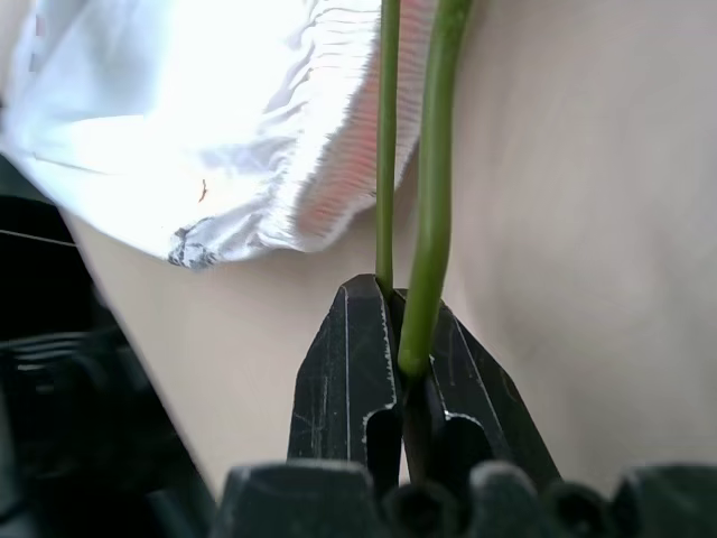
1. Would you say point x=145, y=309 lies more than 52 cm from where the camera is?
No
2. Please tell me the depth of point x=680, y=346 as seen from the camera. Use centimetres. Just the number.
9.6
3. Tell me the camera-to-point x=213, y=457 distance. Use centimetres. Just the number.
17.5
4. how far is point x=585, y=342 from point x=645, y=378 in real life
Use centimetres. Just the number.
1.4
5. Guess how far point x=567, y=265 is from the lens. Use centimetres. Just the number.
10.8
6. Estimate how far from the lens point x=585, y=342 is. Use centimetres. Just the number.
10.5
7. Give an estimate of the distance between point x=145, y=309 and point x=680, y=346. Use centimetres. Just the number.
20.2
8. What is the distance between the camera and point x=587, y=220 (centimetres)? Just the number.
10.6
